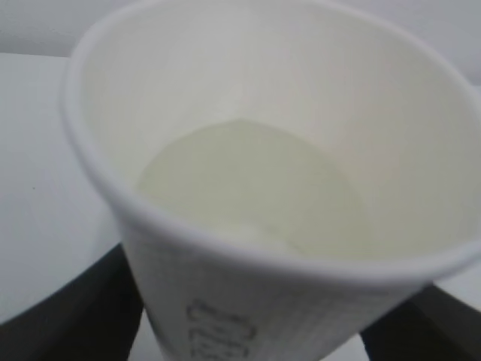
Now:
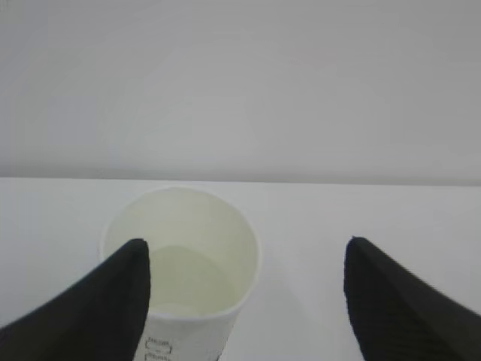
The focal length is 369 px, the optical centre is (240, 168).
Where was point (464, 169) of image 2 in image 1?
out of view
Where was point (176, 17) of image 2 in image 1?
out of view
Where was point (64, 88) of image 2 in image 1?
out of view
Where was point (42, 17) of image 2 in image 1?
out of view
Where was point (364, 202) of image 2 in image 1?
out of view
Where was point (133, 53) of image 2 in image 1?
out of view
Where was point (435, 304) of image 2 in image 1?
on the gripper
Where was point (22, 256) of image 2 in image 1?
[28, 144]
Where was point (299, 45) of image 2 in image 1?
out of view
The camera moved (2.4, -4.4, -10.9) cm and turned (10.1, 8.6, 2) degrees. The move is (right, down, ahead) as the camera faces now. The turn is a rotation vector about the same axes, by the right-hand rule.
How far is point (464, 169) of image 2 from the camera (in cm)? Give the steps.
Same point in image 1: out of view, so can't triangulate
Estimated depth ≈ 55.8 cm
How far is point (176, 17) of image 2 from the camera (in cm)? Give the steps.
Same point in image 1: out of view, so can't triangulate
Estimated depth ≈ 35.5 cm
